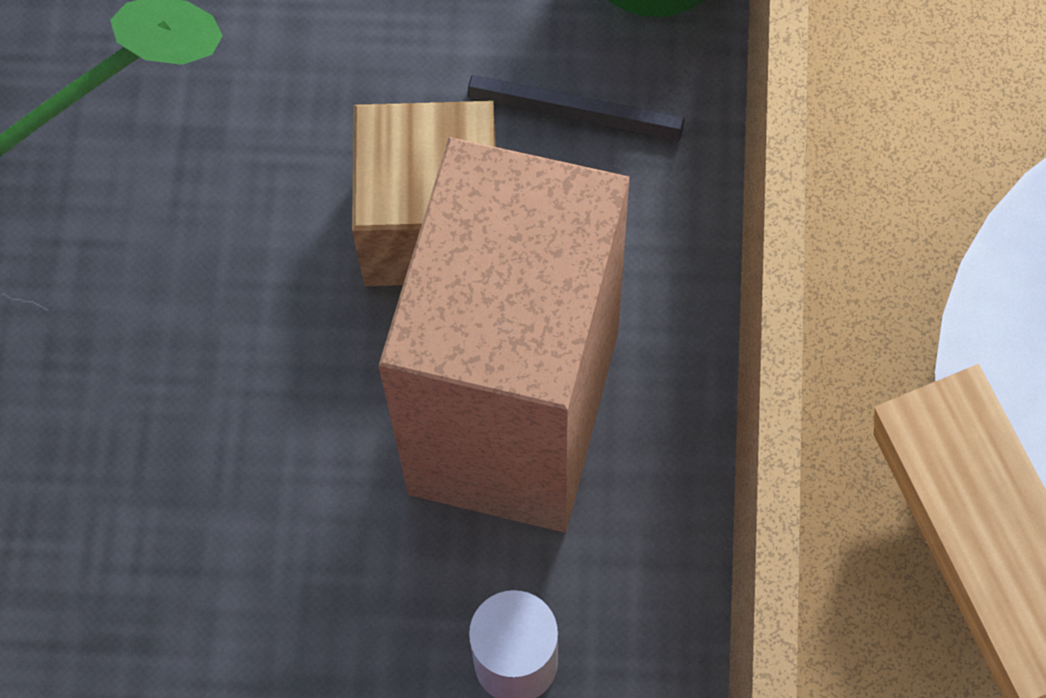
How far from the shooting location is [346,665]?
536 millimetres

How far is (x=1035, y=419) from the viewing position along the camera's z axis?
1.794 ft

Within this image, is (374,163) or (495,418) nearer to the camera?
(495,418)

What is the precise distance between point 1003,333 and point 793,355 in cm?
9.2

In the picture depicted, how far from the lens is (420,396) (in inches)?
18.72

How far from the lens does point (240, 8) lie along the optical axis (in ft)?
2.02

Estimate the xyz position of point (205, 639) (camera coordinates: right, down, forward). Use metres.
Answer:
(-0.087, 0.080, 0.539)

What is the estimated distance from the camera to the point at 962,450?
19.89 inches

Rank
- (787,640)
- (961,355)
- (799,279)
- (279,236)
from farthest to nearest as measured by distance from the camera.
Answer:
(279,236), (961,355), (799,279), (787,640)

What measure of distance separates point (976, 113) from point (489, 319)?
0.20 metres

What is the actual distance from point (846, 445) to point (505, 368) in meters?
0.14

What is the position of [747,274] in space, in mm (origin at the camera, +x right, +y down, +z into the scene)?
(63, -21, 553)

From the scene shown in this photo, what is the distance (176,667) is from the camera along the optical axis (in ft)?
1.76

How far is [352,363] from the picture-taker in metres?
0.57

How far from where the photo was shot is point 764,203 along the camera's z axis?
50.5cm

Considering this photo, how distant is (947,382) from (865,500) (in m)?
0.05

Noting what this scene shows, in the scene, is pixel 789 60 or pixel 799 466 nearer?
pixel 799 466
